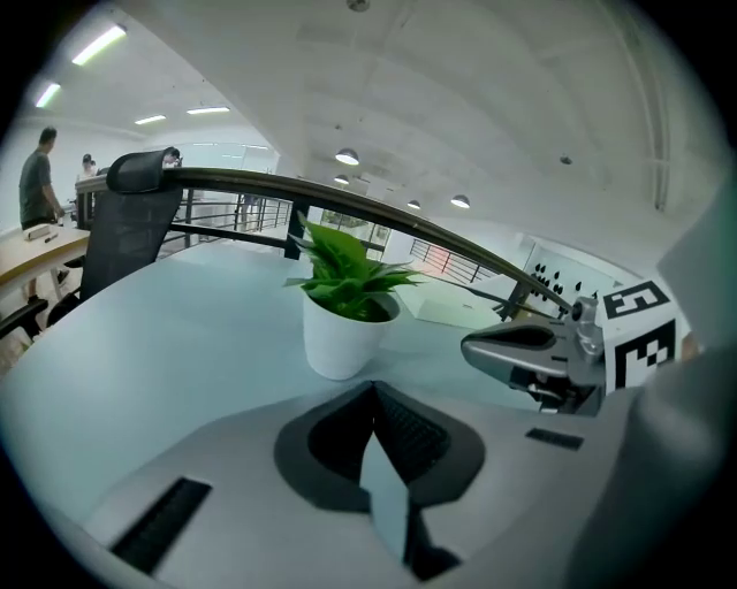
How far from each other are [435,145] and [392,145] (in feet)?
4.111

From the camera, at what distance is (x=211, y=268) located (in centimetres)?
32.8

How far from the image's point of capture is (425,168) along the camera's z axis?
4.527 meters

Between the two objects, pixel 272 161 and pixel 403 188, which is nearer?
pixel 272 161

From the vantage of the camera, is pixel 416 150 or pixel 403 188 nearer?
pixel 416 150

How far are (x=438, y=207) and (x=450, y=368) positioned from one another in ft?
23.895

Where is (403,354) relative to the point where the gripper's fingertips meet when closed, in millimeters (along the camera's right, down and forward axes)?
(51, 45, 168)

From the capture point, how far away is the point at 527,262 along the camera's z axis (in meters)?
4.123

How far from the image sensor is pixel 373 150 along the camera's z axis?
4.347 m

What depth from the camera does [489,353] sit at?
0.488ft

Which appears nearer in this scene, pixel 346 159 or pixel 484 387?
pixel 484 387

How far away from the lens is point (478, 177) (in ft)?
12.696

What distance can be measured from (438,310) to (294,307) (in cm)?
32.9

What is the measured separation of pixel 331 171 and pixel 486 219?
5.536 metres

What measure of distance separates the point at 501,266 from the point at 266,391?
112.9 centimetres

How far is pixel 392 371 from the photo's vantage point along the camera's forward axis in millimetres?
237

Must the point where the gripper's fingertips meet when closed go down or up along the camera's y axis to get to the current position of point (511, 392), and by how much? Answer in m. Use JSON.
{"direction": "down", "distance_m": 0.124}

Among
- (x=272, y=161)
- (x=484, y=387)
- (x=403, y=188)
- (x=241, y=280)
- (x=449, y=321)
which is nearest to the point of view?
(x=484, y=387)

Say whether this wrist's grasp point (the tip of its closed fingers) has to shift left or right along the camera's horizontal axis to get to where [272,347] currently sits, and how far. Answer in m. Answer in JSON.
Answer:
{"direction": "left", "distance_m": 0.133}

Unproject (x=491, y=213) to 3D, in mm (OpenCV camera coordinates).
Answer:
(3532, -2386, 4111)

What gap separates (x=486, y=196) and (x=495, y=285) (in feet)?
10.565

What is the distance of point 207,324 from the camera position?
19.2 centimetres

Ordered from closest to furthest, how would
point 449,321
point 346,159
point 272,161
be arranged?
1. point 449,321
2. point 346,159
3. point 272,161

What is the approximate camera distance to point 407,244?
24.139 ft

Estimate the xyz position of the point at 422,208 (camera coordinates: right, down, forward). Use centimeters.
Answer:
(217.6, -354.3, 643.1)

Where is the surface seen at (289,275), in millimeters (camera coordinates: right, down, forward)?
(-206, -54, 431)

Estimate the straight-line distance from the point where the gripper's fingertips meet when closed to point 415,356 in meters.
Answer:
0.194
